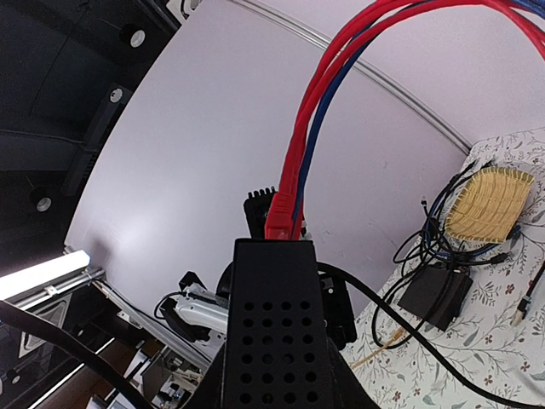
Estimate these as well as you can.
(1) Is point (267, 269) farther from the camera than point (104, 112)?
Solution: no
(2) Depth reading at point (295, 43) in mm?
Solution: 750 millimeters
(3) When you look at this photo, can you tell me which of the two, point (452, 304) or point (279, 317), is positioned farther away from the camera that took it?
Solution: point (452, 304)
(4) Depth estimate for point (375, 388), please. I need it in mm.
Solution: 448 millimeters
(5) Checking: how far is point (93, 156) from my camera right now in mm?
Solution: 2637 millimeters
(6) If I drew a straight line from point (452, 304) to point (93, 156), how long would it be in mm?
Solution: 3213 millimeters
